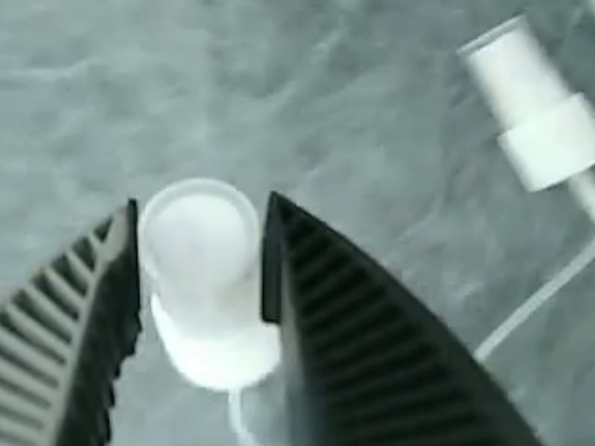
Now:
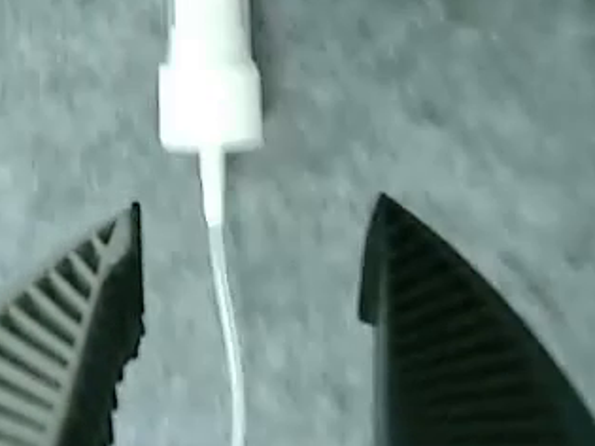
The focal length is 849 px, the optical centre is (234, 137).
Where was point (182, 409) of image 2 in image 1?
out of view
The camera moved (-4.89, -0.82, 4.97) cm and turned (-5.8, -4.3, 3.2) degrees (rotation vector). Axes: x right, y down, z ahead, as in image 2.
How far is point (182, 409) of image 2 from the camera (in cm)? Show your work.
Match in image 1: out of view, so can't triangulate
Depth by eye: about 22.1 cm
